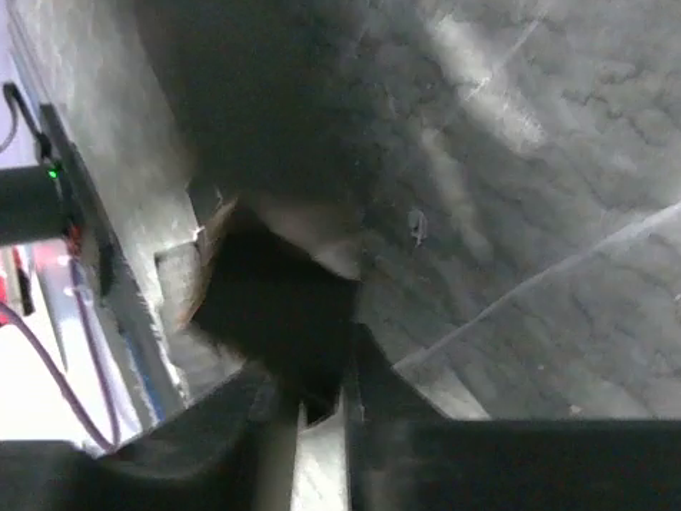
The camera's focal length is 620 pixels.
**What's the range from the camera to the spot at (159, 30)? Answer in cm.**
The depth is 28.0 centimetres.

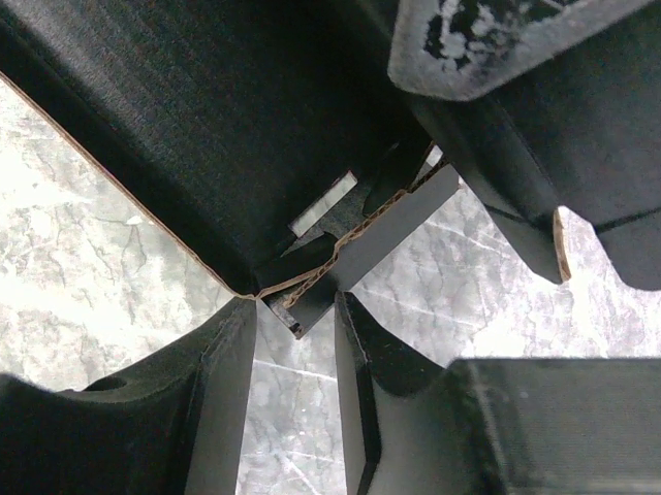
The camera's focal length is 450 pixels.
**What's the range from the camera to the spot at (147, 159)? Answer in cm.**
The depth is 13.2 centimetres.

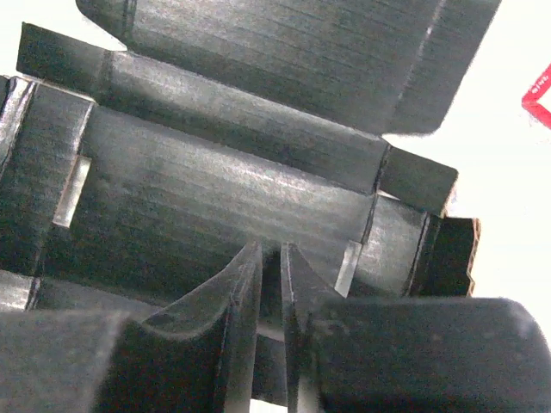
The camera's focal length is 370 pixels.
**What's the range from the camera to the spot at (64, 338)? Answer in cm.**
The depth is 3.3 centimetres.

